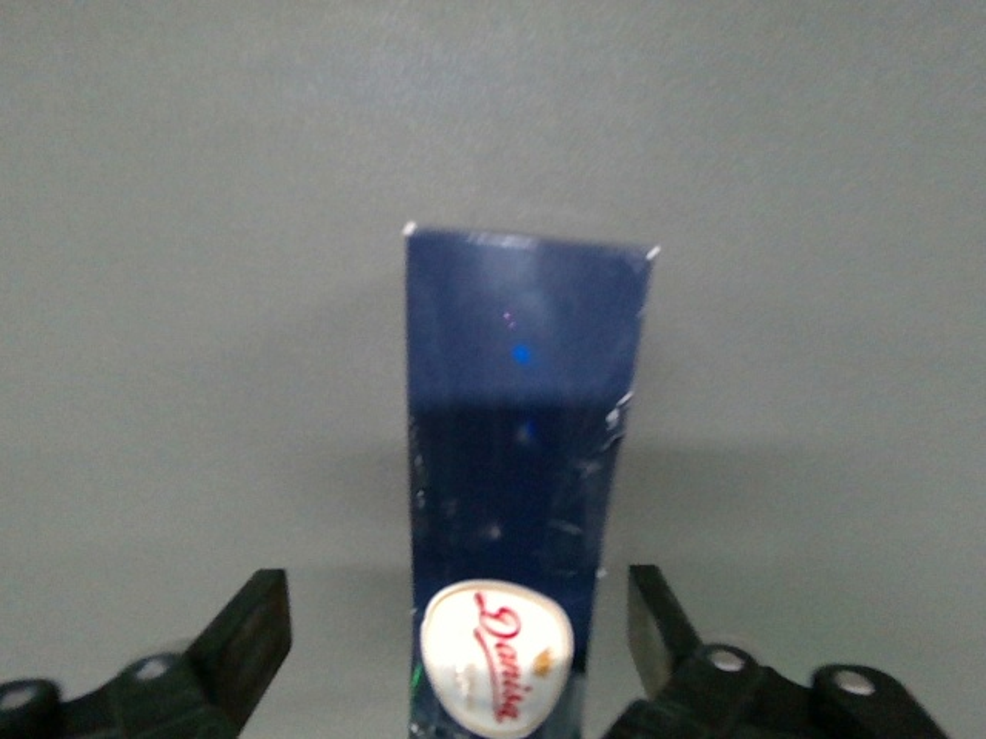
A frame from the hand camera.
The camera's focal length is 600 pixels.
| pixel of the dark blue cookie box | (516, 417) |
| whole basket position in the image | Not in view |
